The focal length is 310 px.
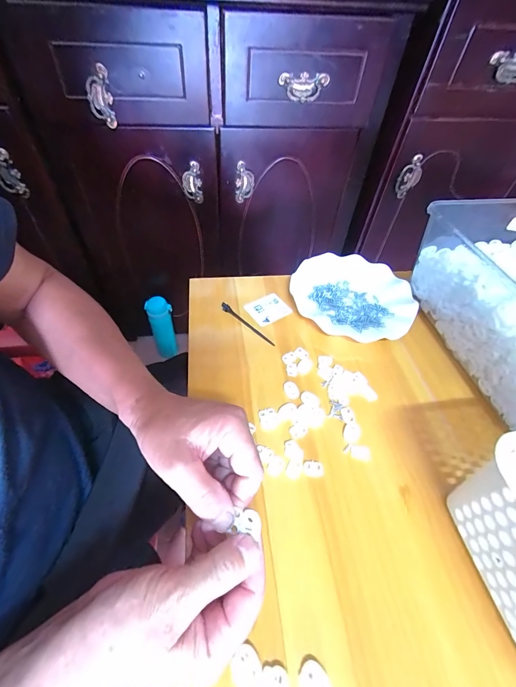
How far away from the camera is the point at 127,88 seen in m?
0.490

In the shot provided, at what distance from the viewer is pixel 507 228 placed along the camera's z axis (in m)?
0.466

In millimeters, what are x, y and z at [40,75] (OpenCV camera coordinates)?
(-354, -439, 459)

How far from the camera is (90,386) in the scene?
0.305 metres

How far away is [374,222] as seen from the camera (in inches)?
29.13

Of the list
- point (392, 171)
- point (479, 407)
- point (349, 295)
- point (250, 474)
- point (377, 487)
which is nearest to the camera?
point (250, 474)

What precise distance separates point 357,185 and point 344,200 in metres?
0.042

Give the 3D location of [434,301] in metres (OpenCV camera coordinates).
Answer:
(0.250, -0.062, 0.446)

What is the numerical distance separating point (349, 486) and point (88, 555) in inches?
10.45

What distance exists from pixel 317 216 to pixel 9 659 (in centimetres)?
82.1

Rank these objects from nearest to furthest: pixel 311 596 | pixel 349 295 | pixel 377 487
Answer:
pixel 311 596 → pixel 377 487 → pixel 349 295

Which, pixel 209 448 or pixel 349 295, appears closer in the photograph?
pixel 209 448

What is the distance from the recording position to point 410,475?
33.6 cm

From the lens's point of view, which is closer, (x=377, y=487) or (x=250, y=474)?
(x=250, y=474)

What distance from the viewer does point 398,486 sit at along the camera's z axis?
0.329m

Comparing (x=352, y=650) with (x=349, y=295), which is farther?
(x=349, y=295)

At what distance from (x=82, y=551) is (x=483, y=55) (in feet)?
2.987

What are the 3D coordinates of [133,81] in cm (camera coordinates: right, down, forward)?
(-21.0, -44.5, 48.4)

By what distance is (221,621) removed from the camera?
0.686 ft

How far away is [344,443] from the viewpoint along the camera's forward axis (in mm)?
350

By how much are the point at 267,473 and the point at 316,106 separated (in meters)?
0.632

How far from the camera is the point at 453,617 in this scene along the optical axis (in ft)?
0.887

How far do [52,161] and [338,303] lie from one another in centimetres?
59.6
